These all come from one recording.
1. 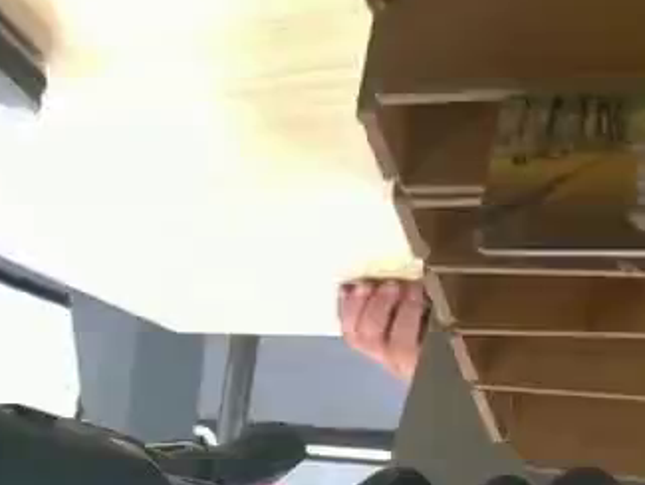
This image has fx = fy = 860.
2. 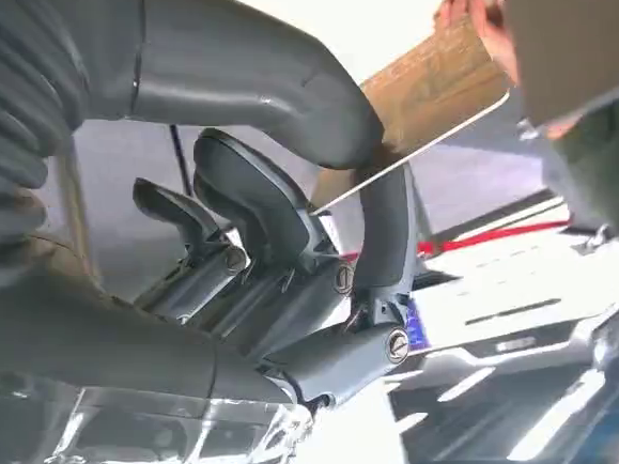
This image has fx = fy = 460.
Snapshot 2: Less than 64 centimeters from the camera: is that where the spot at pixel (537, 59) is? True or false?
true

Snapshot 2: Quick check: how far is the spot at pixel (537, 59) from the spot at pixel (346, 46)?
31.2 centimeters

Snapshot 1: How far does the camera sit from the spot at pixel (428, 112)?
19.5 centimeters

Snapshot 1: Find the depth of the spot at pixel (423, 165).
19.0 centimeters

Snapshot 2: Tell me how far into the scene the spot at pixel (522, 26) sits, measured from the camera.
29.8 centimeters

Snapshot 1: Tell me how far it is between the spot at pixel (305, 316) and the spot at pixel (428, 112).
53.0 centimeters

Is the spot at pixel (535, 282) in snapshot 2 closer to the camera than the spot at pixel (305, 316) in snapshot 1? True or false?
false

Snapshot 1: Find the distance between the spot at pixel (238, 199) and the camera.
48.2 centimeters

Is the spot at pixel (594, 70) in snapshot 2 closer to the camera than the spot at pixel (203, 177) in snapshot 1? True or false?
true

